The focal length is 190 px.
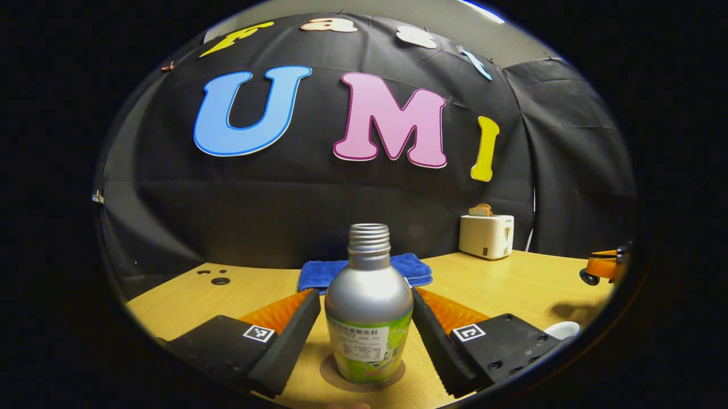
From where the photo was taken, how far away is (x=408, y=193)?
483mm

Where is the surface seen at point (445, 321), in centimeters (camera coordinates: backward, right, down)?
(-8.1, 5.0, 7.9)

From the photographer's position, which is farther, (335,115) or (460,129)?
(460,129)

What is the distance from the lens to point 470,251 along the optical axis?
1.798ft

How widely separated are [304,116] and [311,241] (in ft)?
1.119

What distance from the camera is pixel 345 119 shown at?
379 millimetres

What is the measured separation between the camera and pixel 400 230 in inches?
19.90

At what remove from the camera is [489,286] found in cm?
29.9

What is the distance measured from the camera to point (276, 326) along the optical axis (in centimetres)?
7.7

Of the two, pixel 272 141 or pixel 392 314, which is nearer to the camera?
pixel 392 314

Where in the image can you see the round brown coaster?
[329, 372]

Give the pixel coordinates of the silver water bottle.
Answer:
(368, 307)

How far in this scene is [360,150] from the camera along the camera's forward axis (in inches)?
15.93

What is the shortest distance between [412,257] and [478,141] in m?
0.512

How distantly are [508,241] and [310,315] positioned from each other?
0.628 meters

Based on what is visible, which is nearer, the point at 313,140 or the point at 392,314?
the point at 392,314

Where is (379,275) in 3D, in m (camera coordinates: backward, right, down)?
(-0.099, 0.010, 0.045)

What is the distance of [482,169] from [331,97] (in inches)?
22.34

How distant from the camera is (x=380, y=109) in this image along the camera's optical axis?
392 mm
